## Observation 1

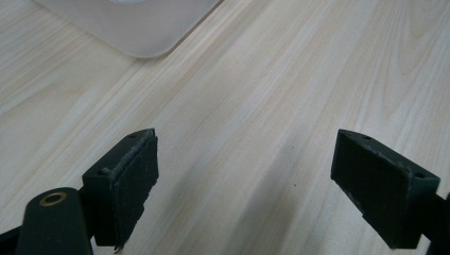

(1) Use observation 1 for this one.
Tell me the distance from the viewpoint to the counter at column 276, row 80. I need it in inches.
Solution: 6.1 inches
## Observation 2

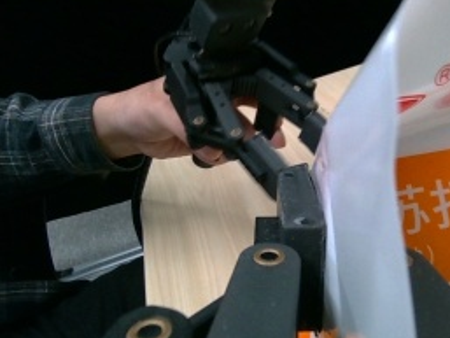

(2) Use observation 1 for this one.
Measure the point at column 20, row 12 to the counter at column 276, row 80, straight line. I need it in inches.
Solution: 7.6 inches
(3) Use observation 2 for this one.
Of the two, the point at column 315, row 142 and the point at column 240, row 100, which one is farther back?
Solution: The point at column 240, row 100
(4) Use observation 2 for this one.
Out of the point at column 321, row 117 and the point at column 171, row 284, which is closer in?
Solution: The point at column 321, row 117
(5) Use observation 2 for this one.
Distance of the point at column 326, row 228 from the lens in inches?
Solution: 3.0 inches
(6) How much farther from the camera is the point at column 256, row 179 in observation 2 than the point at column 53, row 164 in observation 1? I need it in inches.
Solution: 3.7 inches
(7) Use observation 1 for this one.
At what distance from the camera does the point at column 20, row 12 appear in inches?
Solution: 6.6 inches
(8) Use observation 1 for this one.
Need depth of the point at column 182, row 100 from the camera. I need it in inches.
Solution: 5.7 inches
